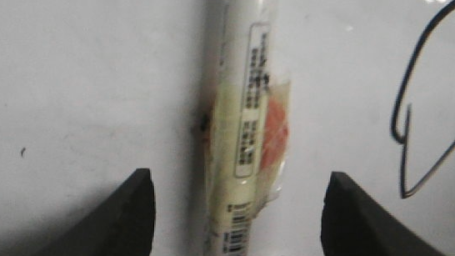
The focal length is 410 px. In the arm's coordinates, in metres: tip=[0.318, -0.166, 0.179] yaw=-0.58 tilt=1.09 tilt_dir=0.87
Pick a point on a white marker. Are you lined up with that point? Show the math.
White marker: at (247, 116)
Where the gripper would land, going straight down: (235, 209)
Gap right in the image ≈ -0.004 m
Gap up in the image ≈ 0.015 m
Image right, in the arm's axes = (cos(yaw), sin(yaw)) = (cos(-0.58), sin(-0.58)) = (0.836, -0.548)
Image up, in the arm's axes = (-sin(yaw), cos(yaw)) = (0.548, 0.836)
Move = gap right × image right + gap up × image up = -0.004 × (0.836, -0.548) + 0.015 × (0.548, 0.836) = (0.005, 0.015) m
New position = tip + move = (0.318, -0.166) + (0.005, 0.015) = (0.323, -0.151) m
Distance to move = √(0.005² + 0.015²) = 0.016 m
Lined up (within 0.02 m)? 0.016 < 0.02, so yes
